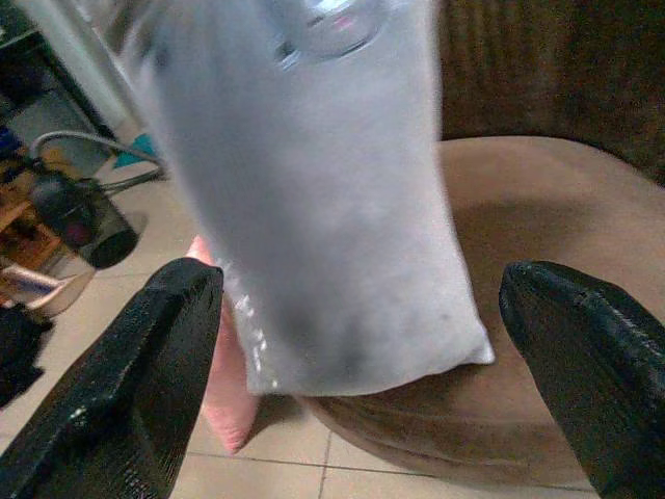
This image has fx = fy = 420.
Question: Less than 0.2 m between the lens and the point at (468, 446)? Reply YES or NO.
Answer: NO

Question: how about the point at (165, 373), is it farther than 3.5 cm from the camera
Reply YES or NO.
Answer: YES

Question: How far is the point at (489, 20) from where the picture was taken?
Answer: 65.1 cm

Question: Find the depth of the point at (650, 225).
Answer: 49.3 cm

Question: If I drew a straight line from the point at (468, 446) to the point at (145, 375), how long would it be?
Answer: 49.2 cm

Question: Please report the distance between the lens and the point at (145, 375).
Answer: 6.3 cm

